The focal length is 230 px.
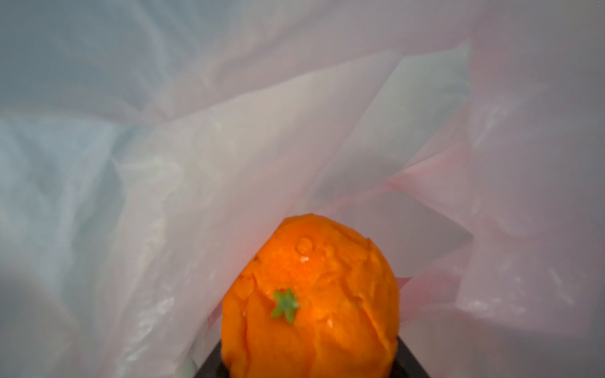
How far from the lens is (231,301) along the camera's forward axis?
0.064 meters

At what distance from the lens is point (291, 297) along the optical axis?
0.061 m

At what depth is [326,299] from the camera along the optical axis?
0.061m

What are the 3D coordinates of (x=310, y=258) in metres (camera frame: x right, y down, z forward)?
(0.002, 0.017, 0.061)

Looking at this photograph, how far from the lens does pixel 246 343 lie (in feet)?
0.207

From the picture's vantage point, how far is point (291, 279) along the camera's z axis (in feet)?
0.202

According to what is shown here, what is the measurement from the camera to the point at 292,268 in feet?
0.202

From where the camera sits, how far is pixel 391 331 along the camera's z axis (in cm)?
6.7

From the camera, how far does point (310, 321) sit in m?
0.061

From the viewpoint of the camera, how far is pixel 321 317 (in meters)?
0.061
